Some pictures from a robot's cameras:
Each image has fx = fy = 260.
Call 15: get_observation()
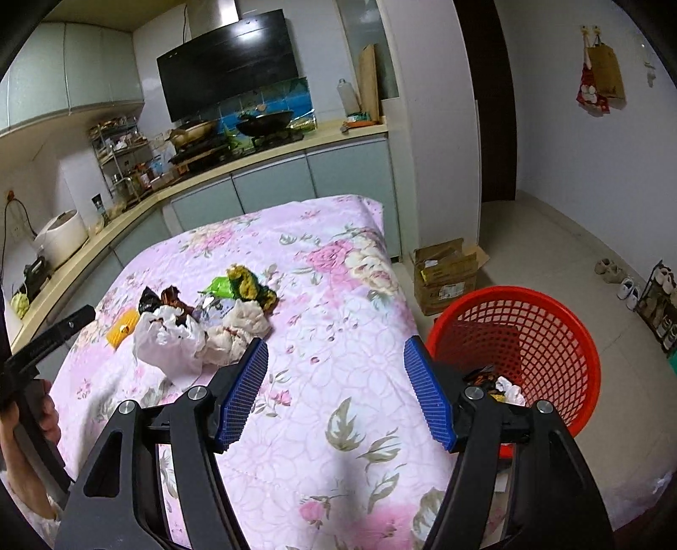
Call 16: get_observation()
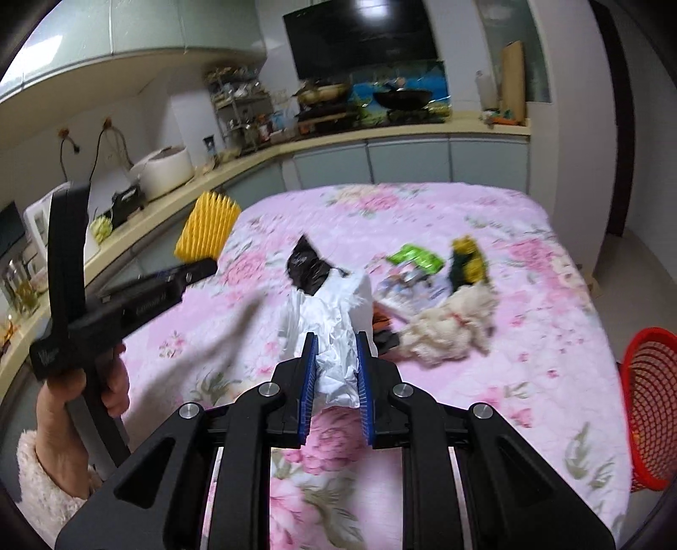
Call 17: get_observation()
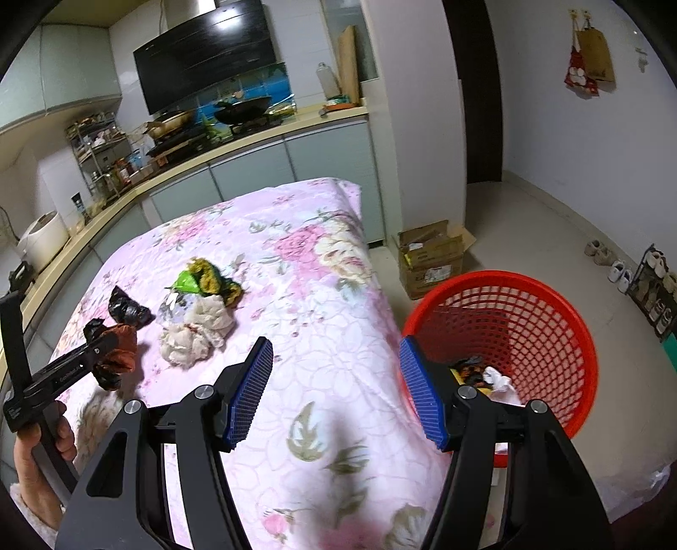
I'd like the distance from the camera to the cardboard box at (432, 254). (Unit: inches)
39.0 inches.
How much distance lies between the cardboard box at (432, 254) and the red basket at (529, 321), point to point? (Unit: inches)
30.8 inches.
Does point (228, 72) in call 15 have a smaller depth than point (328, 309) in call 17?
No.
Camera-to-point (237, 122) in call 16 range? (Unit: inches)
48.0 inches.
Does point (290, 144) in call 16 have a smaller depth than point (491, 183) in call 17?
Yes.
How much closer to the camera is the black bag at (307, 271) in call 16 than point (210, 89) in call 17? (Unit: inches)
34.3 inches.
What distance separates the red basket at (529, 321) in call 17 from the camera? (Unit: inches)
9.4 inches.
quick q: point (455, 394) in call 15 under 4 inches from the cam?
Yes.
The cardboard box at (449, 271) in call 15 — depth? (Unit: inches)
39.4 inches.
